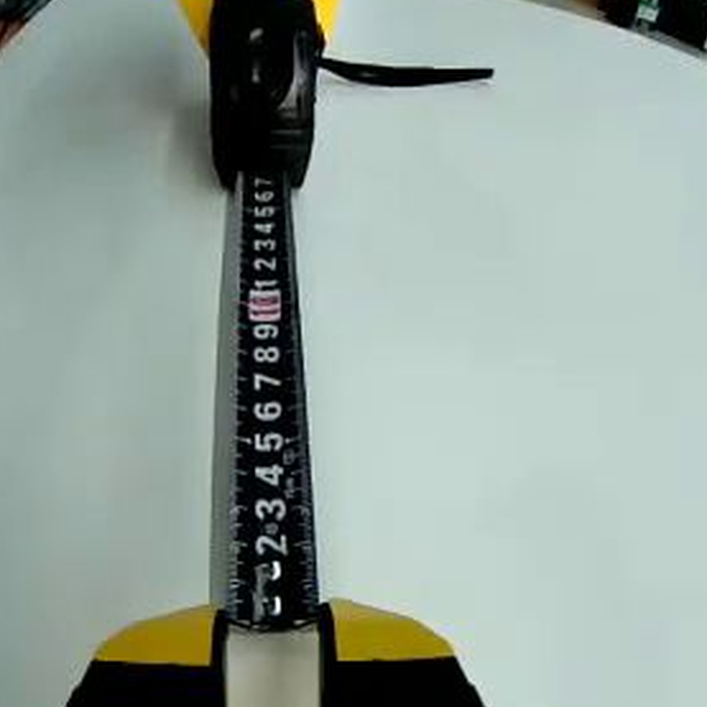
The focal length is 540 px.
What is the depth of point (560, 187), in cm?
25.6
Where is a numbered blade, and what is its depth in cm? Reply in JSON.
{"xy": [274, 595], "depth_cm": 12.5}
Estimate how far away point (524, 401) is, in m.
0.17
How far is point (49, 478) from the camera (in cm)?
15.2
